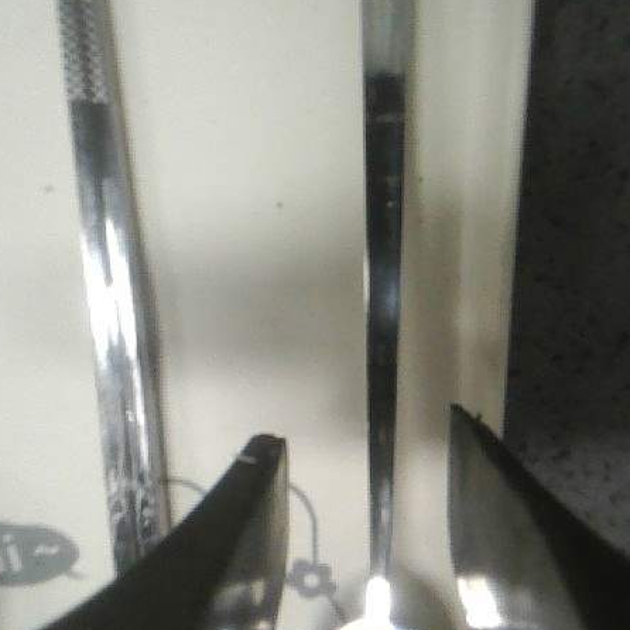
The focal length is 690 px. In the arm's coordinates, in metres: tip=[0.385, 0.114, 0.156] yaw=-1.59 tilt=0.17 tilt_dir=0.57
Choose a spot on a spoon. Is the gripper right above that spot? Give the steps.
Spoon: pixel (386, 82)
Going straight down, the gripper lands at: (390, 403)
Offset right in the image ≈ 0.001 m
Offset up in the image ≈ 0.067 m
Image right, in the arm's axes = (cos(yaw), sin(yaw)) = (cos(-1.59), sin(-1.59)) = (-0.019, -1.000)
Image up, in the arm's axes = (-sin(yaw), cos(yaw)) = (1.000, -0.019)
Move = offset right · image right + offset up · image up = 0.001 · (-0.019, -1.000) + 0.067 · (1.000, -0.019) = (0.067, -0.002) m
Target = tip + move = (0.385, 0.114) + (0.067, -0.002) = (0.452, 0.112) m
Distance to move = √(0.067² + (-0.002)²) = 0.067 m
Lined up (within 0.02 m)? 0.067 ≥ 0.02, so no
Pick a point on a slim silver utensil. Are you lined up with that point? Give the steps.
Slim silver utensil: pixel (110, 246)
Going straight down, the gripper lands at: (390, 403)
Offset right in the image ≈ -0.057 m
Offset up in the image ≈ 0.036 m
Image right, in the arm's axes = (cos(yaw), sin(yaw)) = (cos(-1.59), sin(-1.59)) = (-0.019, -1.000)
Image up, in the arm's axes = (-sin(yaw), cos(yaw)) = (1.000, -0.019)
Move = offset right · image right + offset up · image up = -0.057 · (-0.019, -1.000) + 0.036 · (1.000, -0.019) = (0.037, 0.056) m
Target = tip + move = (0.385, 0.114) + (0.037, 0.056) = (0.422, 0.170) m
Distance to move = √(0.037² + 0.056²) = 0.067 m
Lined up (within 0.02 m)? 0.067 ≥ 0.02, so no
